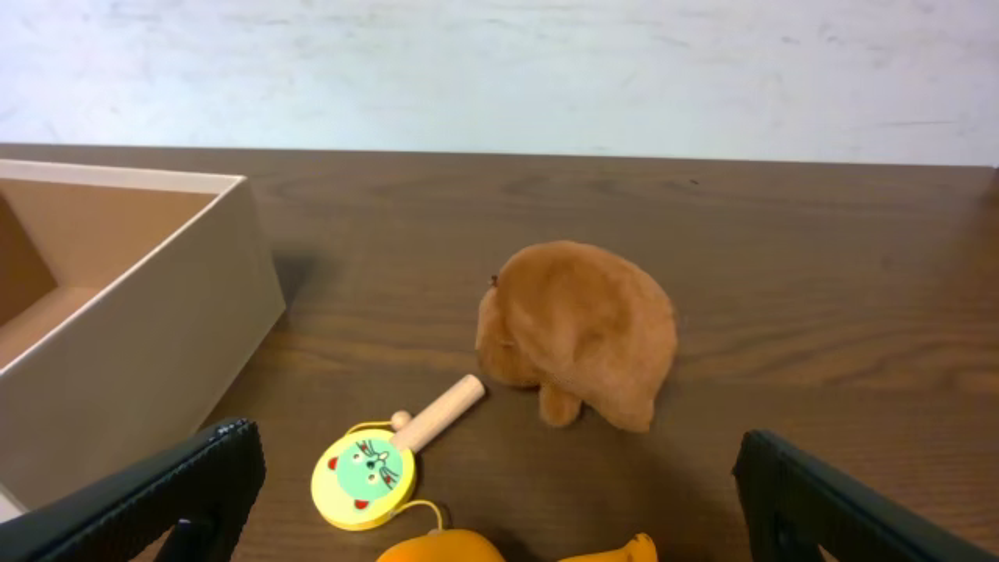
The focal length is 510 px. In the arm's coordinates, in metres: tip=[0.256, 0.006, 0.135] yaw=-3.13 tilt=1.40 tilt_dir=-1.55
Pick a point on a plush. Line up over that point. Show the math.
Plush: at (578, 328)
Spot straight below the gripper: below the picture
Offset right in the picture ≈ 0.037 m
Offset up in the picture ≈ 0.132 m
Picture right, in the arm's axes = (cos(yaw), sin(yaw)) = (cos(-3.13), sin(-3.13)) = (-1.000, -0.012)
Picture up, in the arm's axes = (-sin(yaw), cos(yaw)) = (0.012, -1.000)
Move = offset right × picture right + offset up × picture up = 0.037 × (-1.000, -0.012) + 0.132 × (0.012, -1.000) = (-0.035, -0.132) m
Target = tip + move = (0.256, 0.006) + (-0.035, -0.132) = (0.221, -0.126) m
Distance to move = √((-0.035)² + (-0.132)²) = 0.137 m
Lined up to begin with (within 0.02 m)? 0.137 ≥ 0.02, so no
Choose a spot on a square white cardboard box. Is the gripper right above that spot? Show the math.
Square white cardboard box: at (127, 350)
Spot straight below the gripper: below the picture
Offset right in the picture ≈ -0.172 m
Offset up in the picture ≈ 0.112 m
Picture right, in the arm's axes = (cos(yaw), sin(yaw)) = (cos(-3.13), sin(-3.13)) = (-1.000, -0.012)
Picture up, in the arm's axes = (-sin(yaw), cos(yaw)) = (0.012, -1.000)
Move = offset right × picture right + offset up × picture up = -0.172 × (-1.000, -0.012) + 0.112 × (0.012, -1.000) = (0.173, -0.110) m
Target = tip + move = (0.256, 0.006) + (0.173, -0.110) = (0.429, -0.104) m
Distance to move = √(0.173² + (-0.110)²) = 0.205 m
Lined up (within 0.02 m)? 0.205 ≥ 0.02, so no
